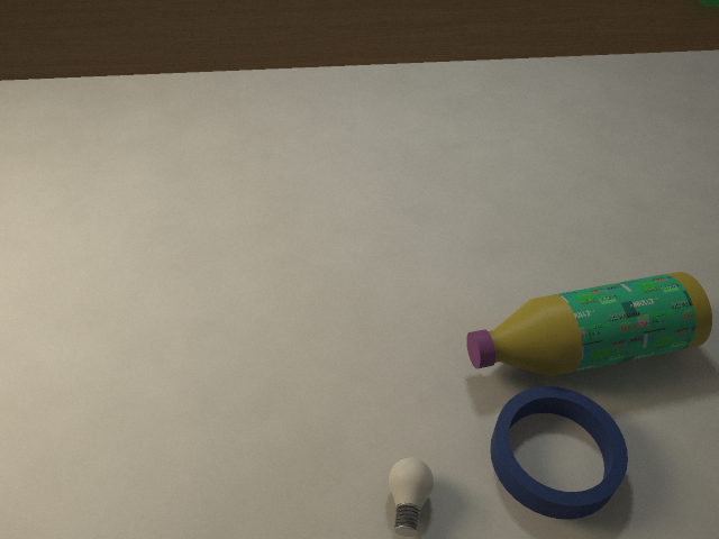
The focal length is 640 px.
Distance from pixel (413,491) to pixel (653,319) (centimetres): 23.5
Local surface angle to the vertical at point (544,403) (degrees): 1
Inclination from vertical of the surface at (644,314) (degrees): 61
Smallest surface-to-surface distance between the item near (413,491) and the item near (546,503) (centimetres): 5.1
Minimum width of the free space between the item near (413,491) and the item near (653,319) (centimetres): 9.0
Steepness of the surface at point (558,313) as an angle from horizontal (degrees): 4
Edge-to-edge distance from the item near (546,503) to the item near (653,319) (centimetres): 1.1
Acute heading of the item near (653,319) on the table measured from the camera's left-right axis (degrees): 13
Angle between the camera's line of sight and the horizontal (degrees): 48
